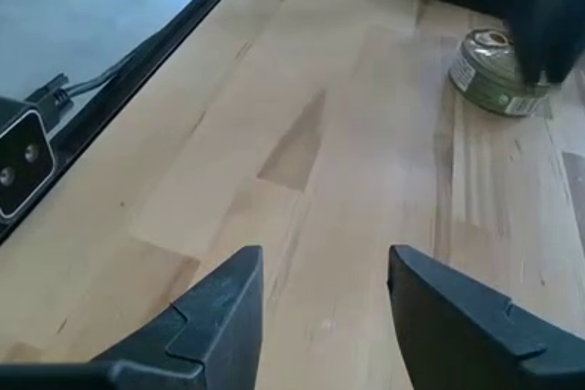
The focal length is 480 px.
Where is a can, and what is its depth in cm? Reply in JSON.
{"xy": [482, 72], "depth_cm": 38.4}
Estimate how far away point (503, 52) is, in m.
0.405
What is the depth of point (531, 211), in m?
0.321
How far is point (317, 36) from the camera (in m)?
0.433
